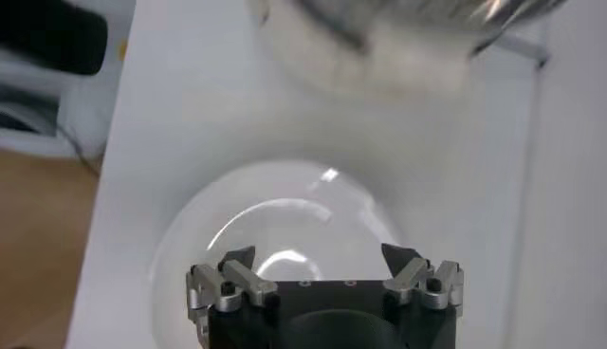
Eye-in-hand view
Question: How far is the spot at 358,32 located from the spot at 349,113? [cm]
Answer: Roughly 18.0 cm in a straight line.

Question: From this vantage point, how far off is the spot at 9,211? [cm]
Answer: The spot at 9,211 sits about 100.0 cm away.

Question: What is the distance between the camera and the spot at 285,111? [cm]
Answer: Looks like 40.5 cm.

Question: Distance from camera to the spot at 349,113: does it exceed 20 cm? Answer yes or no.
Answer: Yes.

